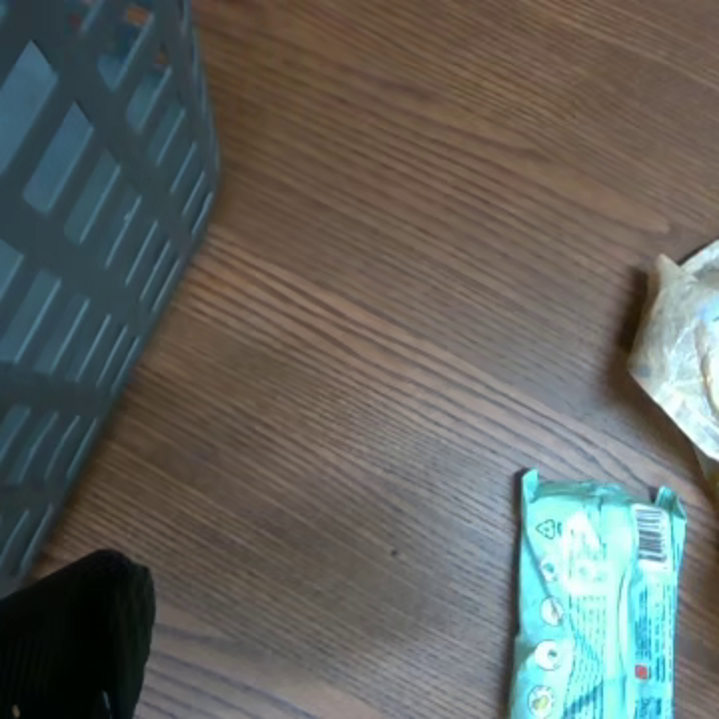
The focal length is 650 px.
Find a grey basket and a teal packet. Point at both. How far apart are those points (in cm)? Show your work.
Grey basket: at (14, 140), depth ≈ 13.8 cm
Teal packet: at (600, 552), depth ≈ 29.5 cm
Difference across the image ≈ 21.0 cm
Depth difference = 29.5 - 13.8 = 15.7 cm
Straight-line distance = sqrt(difference across the image^2 + depth difference^2) = sqrt(21.0^2 + 15.7^2) = 26.2 cm
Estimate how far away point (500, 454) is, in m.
0.32
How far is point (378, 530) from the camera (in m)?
0.31
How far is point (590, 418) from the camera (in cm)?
32.9
